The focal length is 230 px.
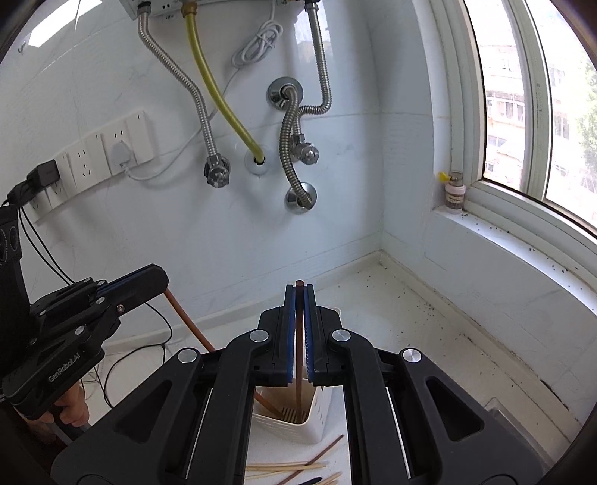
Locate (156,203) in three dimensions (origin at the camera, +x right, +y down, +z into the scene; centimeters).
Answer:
(-24.7, -5.7, 34.8)

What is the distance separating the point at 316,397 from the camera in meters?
0.204

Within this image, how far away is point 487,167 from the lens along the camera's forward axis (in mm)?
322

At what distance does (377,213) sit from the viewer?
1.809 feet

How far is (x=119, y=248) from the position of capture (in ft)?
1.138

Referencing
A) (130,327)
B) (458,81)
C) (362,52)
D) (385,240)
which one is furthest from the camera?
(385,240)

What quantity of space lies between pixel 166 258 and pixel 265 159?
0.884 ft

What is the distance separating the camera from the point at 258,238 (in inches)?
18.03

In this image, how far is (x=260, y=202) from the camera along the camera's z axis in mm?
425

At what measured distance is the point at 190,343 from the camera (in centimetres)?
45.7

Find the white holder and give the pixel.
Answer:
[298, 422]

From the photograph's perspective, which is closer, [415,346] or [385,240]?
[415,346]

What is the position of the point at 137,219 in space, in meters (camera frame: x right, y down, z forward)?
(-0.289, -0.030, 0.343)

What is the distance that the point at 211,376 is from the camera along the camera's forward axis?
0.062m

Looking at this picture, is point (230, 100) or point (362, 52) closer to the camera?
point (230, 100)

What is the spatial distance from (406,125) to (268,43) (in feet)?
0.984

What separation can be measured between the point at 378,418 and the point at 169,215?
418mm

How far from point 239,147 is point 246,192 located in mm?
85
